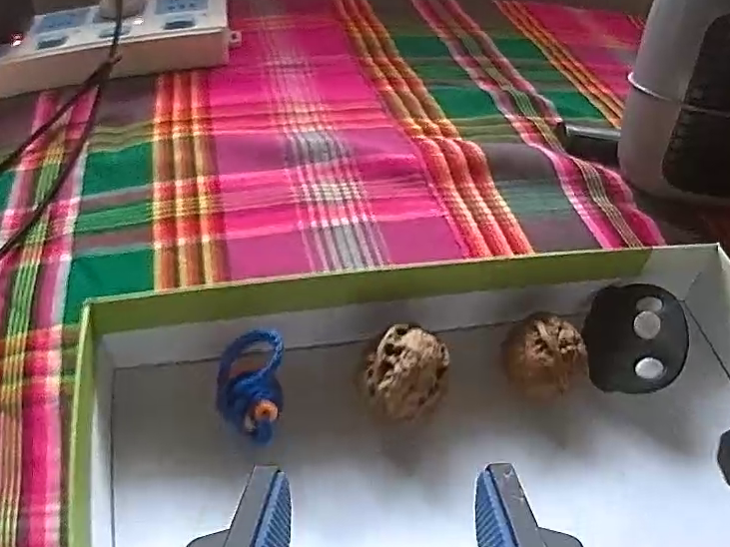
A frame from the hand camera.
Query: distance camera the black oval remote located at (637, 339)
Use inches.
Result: 8.2 in
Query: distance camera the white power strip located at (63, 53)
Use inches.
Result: 12.0 in
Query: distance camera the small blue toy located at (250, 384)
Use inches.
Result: 6.9 in
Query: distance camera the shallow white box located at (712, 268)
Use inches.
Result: 9.1 in
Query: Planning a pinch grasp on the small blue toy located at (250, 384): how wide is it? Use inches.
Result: 0.8 in
